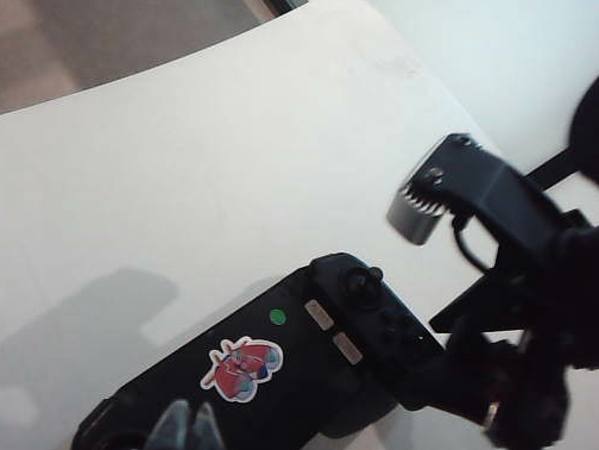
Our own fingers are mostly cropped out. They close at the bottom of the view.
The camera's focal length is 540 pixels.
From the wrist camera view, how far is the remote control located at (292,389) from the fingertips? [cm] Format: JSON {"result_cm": 22}
